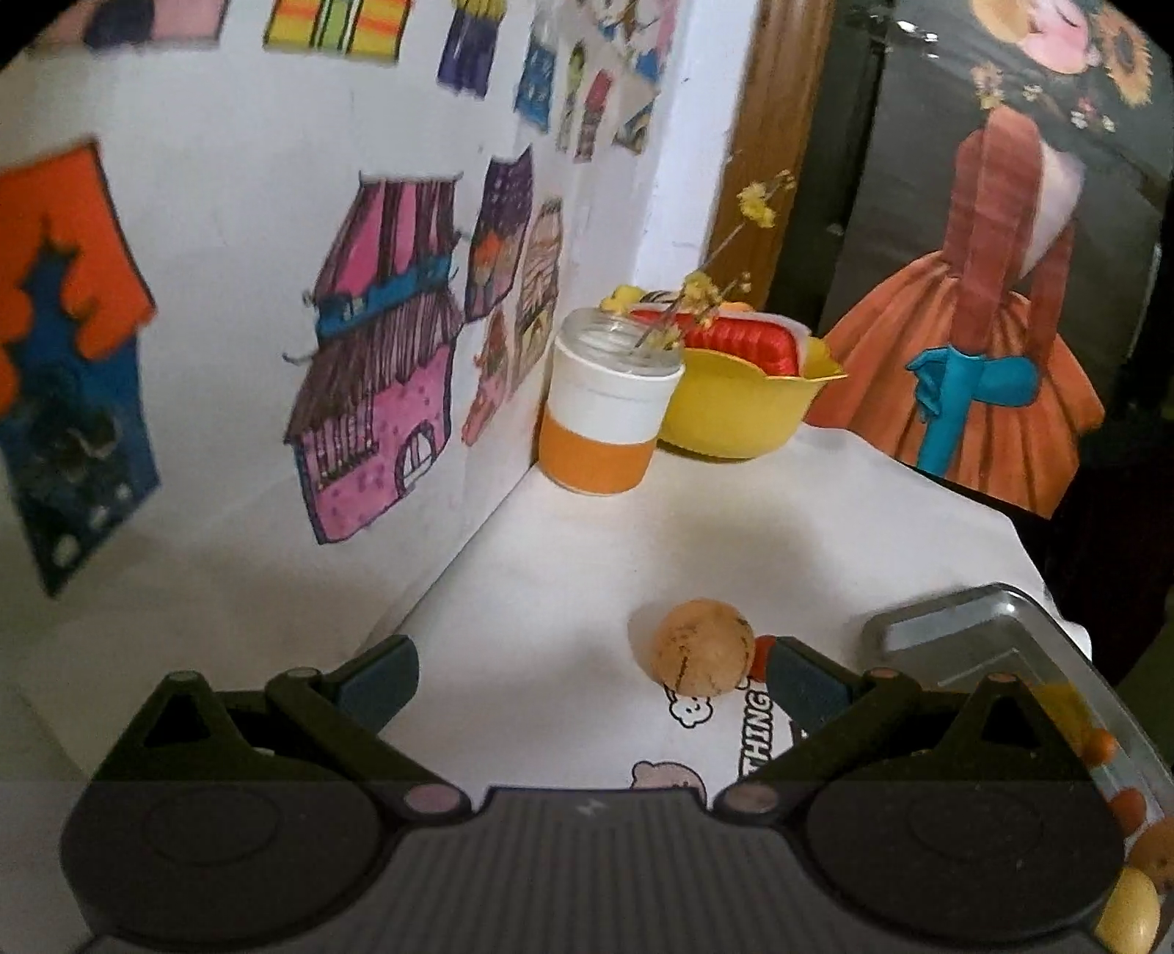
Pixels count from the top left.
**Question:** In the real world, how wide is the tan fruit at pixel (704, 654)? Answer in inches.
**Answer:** around 1.8 in

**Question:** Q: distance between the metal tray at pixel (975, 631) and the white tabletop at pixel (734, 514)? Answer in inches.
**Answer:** around 7.9 in

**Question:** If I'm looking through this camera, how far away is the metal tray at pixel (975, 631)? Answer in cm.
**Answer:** around 30.5 cm

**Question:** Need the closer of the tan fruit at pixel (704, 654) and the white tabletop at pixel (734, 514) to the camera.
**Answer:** the tan fruit

